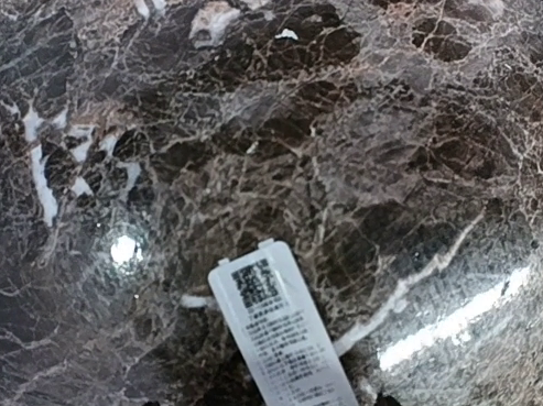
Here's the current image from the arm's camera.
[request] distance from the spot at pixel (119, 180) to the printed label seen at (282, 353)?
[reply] 0.068 meters.
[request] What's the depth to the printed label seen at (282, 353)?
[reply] 0.098 meters.
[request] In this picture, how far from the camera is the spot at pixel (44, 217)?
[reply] 0.104 meters.
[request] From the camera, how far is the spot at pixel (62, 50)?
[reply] 0.104 meters.
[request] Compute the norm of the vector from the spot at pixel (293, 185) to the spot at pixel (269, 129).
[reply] 0.017 meters.
